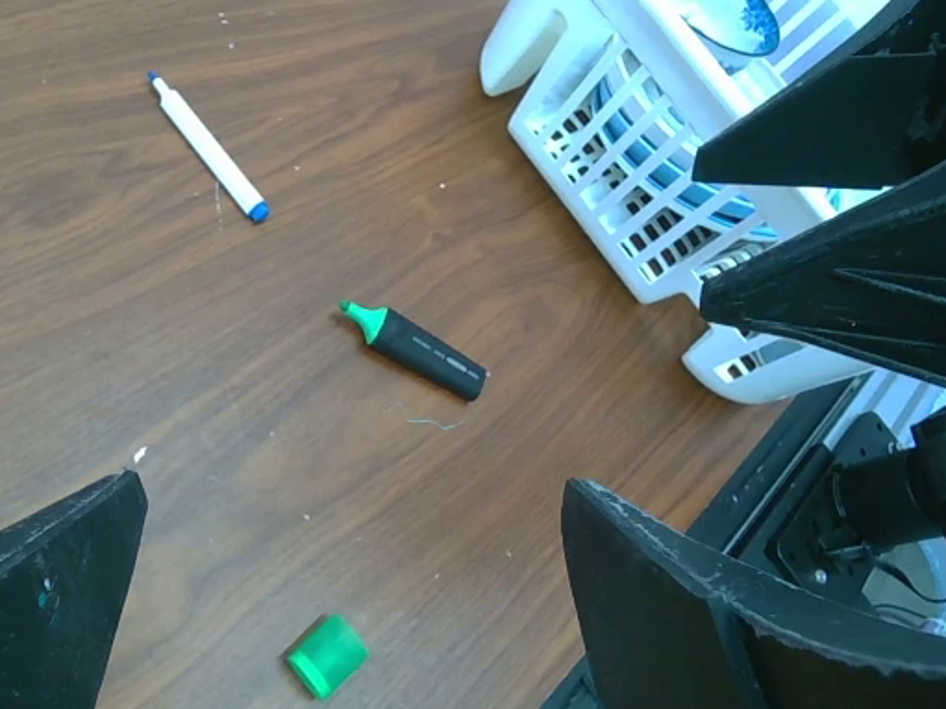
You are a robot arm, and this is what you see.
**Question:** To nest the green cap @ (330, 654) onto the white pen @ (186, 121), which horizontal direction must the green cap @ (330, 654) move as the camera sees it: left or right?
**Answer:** left

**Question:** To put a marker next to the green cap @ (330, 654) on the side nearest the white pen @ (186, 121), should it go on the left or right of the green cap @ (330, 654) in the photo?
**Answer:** left

